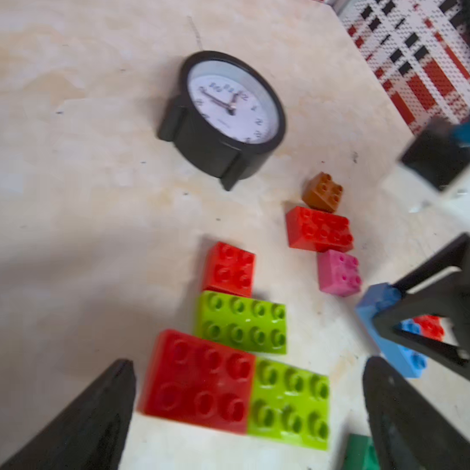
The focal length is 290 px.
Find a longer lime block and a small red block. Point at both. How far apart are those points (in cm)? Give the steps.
Longer lime block: pixel (242, 322), depth ~ 19.2 cm
Small red block: pixel (231, 268), depth ~ 20.4 cm
Difference in the image plane ~ 3.2 cm
Depth difference = 20.4 - 19.2 = 1.2 cm
Distance = sqrt(difference in the image plane**2 + depth difference**2) = sqrt(3.2**2 + 1.2**2) = 3.4 cm
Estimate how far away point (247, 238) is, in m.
0.246
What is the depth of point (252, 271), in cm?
21.1
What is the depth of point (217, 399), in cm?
12.9
